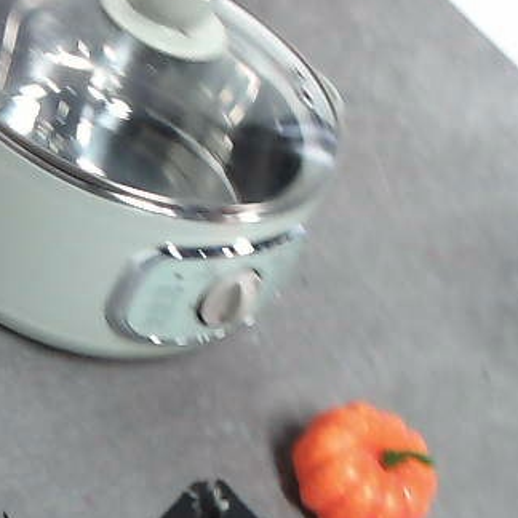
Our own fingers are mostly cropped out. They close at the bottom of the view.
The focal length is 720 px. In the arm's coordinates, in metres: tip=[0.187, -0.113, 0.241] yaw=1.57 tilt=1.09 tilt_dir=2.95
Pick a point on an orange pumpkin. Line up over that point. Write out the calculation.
Orange pumpkin: at (365, 469)
Where the gripper would land: below the image
Error right in the image ≈ 0.159 m
Error up in the image ≈ 0.149 m
Image right, in the arm's axes = (cos(yaw), sin(yaw)) = (cos(1.57), sin(1.57)) = (0.001, 1.000)
Image up, in the arm's axes = (-sin(yaw), cos(yaw)) = (-1.000, 0.001)
Move = error right × image right + error up × image up = 0.159 × (0.001, 1.000) + 0.149 × (-1.000, 0.001) = (-0.149, 0.159) m
New position = tip + move = (0.187, -0.113) + (-0.149, 0.159) = (0.038, 0.046) m
Length of the move = √((-0.149)² + 0.159²) = 0.218 m
Lined up before the move (within 0.02 m)? 0.218 ≥ 0.02, so no
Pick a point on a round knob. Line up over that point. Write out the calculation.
Round knob: at (231, 298)
Where the gripper would land: below the image
Error right in the image ≈ 0.065 m
Error up in the image ≈ 0.213 m
Image right, in the arm's axes = (cos(yaw), sin(yaw)) = (cos(1.57), sin(1.57)) = (0.001, 1.000)
Image up, in the arm's axes = (-sin(yaw), cos(yaw)) = (-1.000, 0.001)
Move = error right × image right + error up × image up = 0.065 × (0.001, 1.000) + 0.213 × (-1.000, 0.001) = (-0.213, 0.065) m
New position = tip + move = (0.187, -0.113) + (-0.213, 0.065) = (-0.026, -0.048) m
Length of the move = √((-0.213)² + 0.065²) = 0.223 m
Lined up before the move (within 0.02 m)? 0.223 ≥ 0.02, so no
